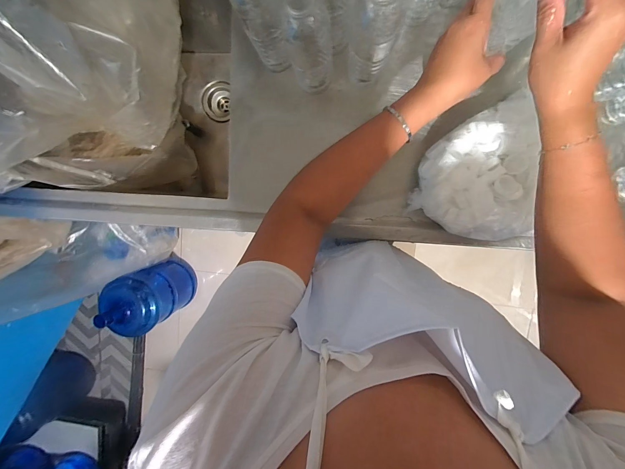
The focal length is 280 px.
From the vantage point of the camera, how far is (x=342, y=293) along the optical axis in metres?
0.258

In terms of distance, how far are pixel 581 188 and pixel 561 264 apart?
0.085 m

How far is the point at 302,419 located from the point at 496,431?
5.21 inches

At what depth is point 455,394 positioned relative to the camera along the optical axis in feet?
0.668

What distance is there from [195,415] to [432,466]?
0.480 ft

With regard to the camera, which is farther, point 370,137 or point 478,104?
point 478,104

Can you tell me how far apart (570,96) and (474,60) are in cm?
10.1

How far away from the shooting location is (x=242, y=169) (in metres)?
0.498

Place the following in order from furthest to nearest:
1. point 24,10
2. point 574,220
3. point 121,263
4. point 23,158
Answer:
1. point 121,263
2. point 23,158
3. point 24,10
4. point 574,220

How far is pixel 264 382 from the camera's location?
0.177 metres

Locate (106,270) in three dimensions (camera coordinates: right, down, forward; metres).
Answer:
(-0.868, 0.149, 1.161)

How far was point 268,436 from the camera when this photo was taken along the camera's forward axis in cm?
16.3

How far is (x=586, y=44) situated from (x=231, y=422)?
0.407 metres

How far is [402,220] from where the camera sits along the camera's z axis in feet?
1.626

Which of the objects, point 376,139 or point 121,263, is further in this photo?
point 121,263

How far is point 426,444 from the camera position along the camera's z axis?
177mm

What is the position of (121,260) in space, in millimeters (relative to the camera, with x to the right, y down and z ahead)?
(-814, 112, 1173)

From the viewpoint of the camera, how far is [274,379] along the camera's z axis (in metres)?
0.179

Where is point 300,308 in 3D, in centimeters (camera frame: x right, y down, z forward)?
(-1.0, 6.4, 23.9)

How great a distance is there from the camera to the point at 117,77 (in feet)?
1.530

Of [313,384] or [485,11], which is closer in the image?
[313,384]

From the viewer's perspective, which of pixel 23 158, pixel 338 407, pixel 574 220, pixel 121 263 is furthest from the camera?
pixel 121 263

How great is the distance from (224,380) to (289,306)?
79 millimetres
